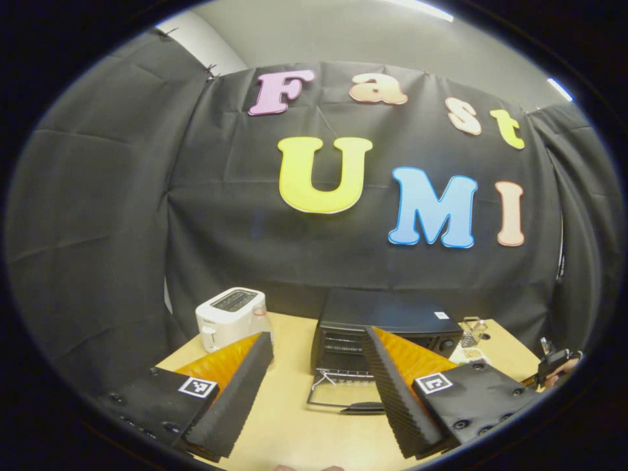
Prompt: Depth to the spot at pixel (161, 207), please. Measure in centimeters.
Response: 72.6 cm.

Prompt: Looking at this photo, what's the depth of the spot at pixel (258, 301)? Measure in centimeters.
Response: 59.1 cm.

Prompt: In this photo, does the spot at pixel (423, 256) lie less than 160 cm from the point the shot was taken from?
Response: Yes.

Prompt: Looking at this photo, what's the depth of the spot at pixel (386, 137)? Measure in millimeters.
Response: 700 mm.

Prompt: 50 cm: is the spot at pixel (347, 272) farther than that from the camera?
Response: Yes.

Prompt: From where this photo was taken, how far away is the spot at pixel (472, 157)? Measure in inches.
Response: 25.1 in.

